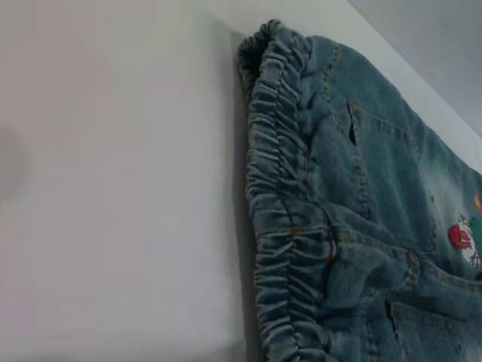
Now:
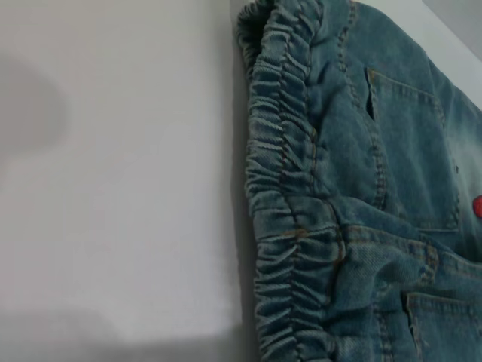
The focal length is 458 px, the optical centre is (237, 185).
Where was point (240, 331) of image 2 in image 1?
[241, 320]
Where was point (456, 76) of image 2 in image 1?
[427, 116]
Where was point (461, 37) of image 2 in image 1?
[431, 82]
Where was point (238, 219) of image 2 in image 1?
[238, 221]
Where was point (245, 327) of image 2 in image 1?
[245, 318]
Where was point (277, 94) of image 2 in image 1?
[273, 113]
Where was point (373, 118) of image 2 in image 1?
[355, 145]
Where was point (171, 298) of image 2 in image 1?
[181, 282]
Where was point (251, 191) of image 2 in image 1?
[251, 193]
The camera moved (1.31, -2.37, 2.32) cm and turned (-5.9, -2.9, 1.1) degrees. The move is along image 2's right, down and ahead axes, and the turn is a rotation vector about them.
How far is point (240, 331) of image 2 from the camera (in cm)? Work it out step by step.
Match in image 1: (241, 320)
Lens distortion: small
With the camera's turn undone = (241, 320) rotated by (5.9, 2.9, -1.1) degrees = (266, 270)
Disparity in y = 270 - 331 = -61 px
Pixels from centre = 270 - 185 = 85 px
Depth = (focal length · move down - pixels from centre · move ahead) / disparity = (458 · (-2.37) - 85 · 2.32) / (-61) = (-1085.46 - 197.2) / (-61) = -1282.66 / (-61) = 21.0 cm
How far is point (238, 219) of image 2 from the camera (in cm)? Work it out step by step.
Match in image 1: (238, 221)
Lens distortion: small
With the camera's turn undone = (238, 221) rotated by (5.9, 2.9, -1.1) degrees = (261, 174)
Disparity in y = 174 - 219 = -45 px
Pixels from centre = 174 - 185 = -11 px
Depth = (focal length · move down - pixels from centre · move ahead) / disparity = (458 · (-2.37) - (-11) · 2.32) / (-45) = (-1085.46 - (-25.52)) / (-45) = -1059.94 / (-45) = 23.6 cm
